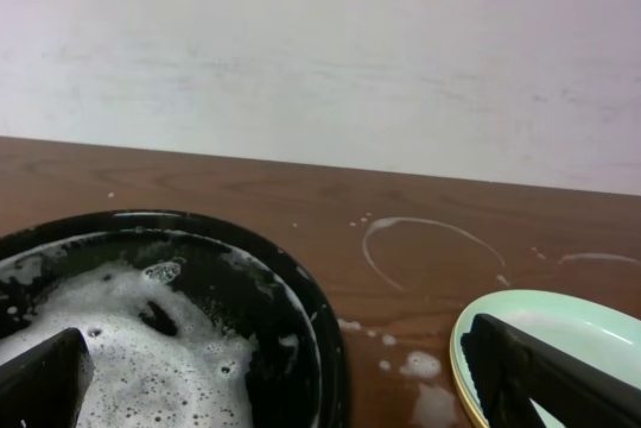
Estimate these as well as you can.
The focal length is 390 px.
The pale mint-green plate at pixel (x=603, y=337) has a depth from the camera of 0.315 meters.
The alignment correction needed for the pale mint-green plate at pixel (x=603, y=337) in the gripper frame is 0.278 meters to the right and 0.153 meters down.
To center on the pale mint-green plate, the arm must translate right.
